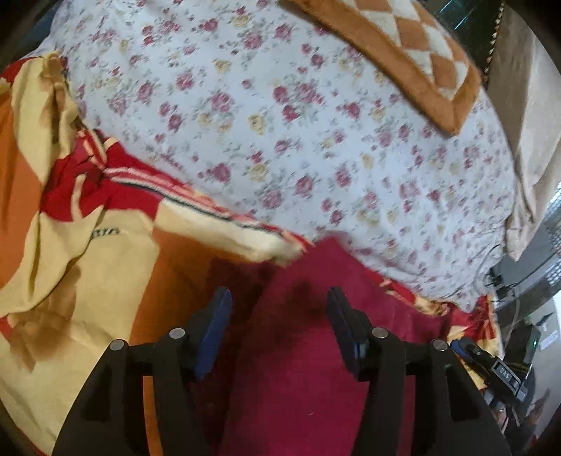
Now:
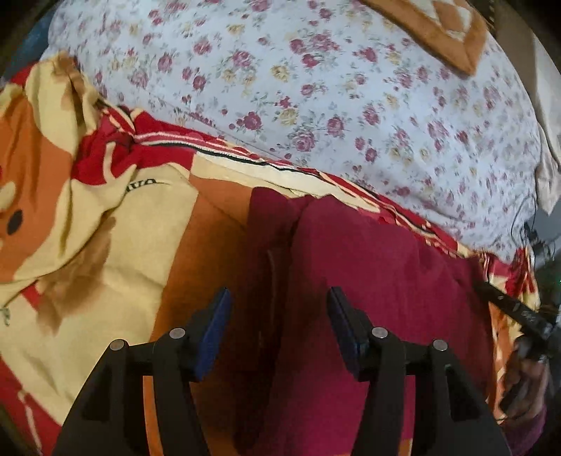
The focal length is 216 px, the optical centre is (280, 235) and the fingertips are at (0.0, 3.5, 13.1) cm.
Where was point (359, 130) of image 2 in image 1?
[328, 192]
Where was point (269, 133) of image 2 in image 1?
[236, 187]
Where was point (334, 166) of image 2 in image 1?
[297, 226]
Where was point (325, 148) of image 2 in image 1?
[291, 208]
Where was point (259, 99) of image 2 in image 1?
[232, 150]
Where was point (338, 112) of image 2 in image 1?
[309, 171]
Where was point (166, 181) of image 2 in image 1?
[130, 233]
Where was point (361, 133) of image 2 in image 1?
[329, 195]
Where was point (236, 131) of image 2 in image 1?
[205, 180]
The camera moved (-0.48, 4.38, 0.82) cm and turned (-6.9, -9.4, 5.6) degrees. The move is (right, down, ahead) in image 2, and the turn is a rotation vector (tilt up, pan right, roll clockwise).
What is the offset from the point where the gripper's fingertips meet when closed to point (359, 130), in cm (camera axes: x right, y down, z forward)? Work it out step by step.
Same point in image 1: (328, 192)
Lens distortion: too large to triangulate
Depth ≈ 26.8 cm
Right of the camera ≈ 11.2 cm
Down from the camera ≈ -15.0 cm
Offset = (right, down, depth) - fingertips = (11.2, -15.0, 26.8) - (0.0, 3.5, 13.1) = (11.2, -18.5, 13.7) cm
Is that point where the fingertips would close? no
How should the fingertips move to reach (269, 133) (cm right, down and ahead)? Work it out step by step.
Same point in image 1: (236, 187)
Lens distortion: too large to triangulate
Depth ≈ 26.7 cm
Right of the camera ≈ -1.6 cm
Down from the camera ≈ -13.7 cm
Offset = (right, down, depth) - fingertips = (-1.6, -13.7, 26.7) - (0.0, 3.5, 13.1) = (-1.6, -17.2, 13.6) cm
Is that point where the fingertips would close? no
